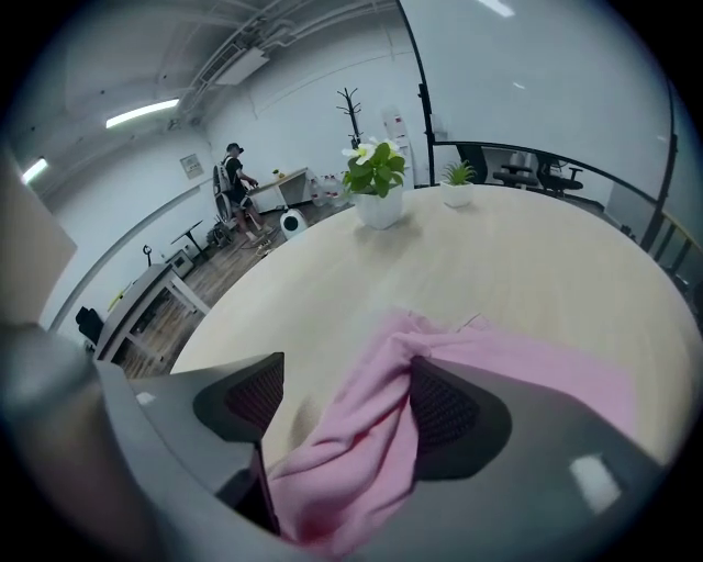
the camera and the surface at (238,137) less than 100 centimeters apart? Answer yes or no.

No.

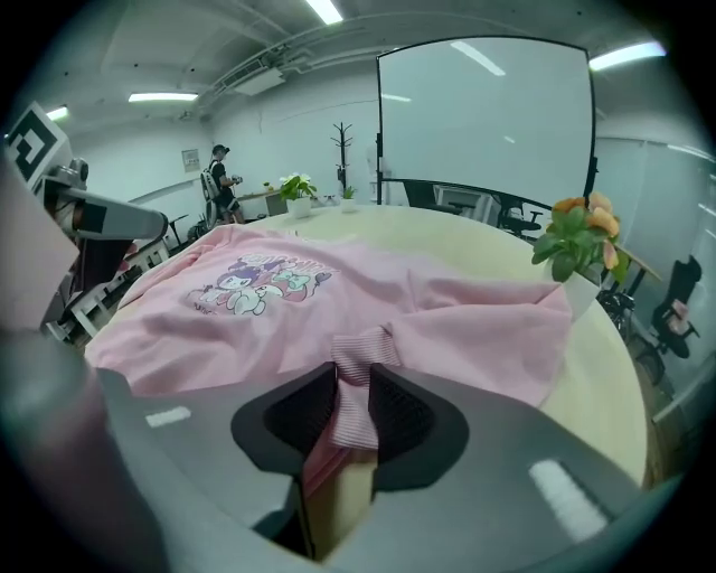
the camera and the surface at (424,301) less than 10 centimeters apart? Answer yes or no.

No.

